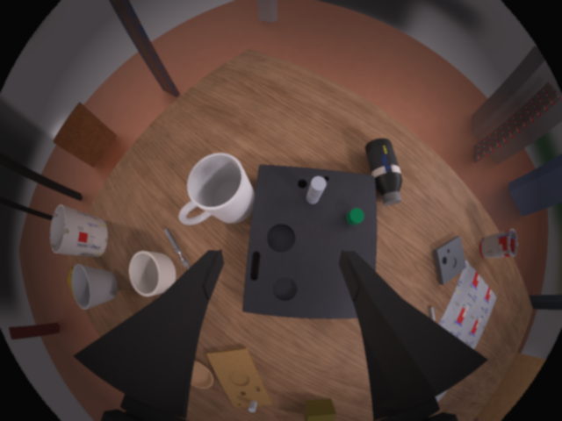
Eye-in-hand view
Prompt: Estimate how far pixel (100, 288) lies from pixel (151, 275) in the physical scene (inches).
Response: 4.4 in

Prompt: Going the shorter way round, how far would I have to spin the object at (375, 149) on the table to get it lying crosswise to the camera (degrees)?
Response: 87 deg

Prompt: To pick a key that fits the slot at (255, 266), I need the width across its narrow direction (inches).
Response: 0.4 in

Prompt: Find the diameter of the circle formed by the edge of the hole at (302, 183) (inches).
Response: 0.5 in

